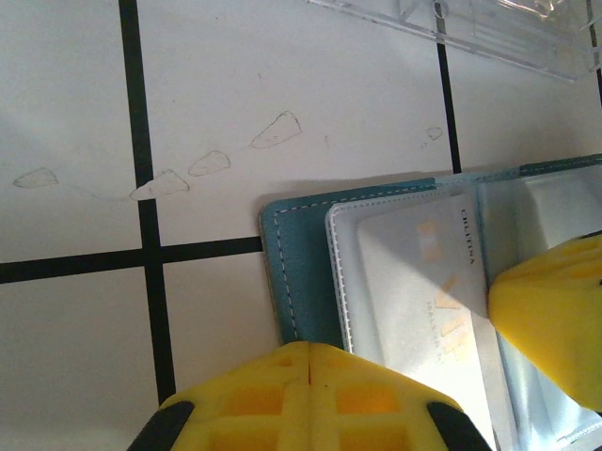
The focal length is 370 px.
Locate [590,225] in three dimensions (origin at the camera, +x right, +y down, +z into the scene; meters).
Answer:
(0.119, -0.001, 0.150)

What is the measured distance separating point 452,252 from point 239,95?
79 mm

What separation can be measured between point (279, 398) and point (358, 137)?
0.075 meters

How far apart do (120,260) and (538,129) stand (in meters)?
0.158

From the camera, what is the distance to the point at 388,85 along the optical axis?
4.60 inches

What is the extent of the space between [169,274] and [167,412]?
3.2 cm

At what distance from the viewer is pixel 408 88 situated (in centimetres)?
12.0

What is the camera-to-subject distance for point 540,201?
13.7 centimetres

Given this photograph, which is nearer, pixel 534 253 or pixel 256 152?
pixel 256 152

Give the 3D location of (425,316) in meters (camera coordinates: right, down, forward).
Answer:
(0.037, 0.026, 0.108)

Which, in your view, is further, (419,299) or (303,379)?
(419,299)

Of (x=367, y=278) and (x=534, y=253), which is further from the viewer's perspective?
(x=534, y=253)

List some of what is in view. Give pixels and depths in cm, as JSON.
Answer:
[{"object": "card holder", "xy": [283, 272], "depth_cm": 9.6}]

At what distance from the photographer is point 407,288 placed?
105 mm

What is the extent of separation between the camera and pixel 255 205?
96 mm

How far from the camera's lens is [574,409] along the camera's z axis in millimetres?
138

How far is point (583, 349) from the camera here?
0.091m

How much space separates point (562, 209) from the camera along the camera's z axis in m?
0.142
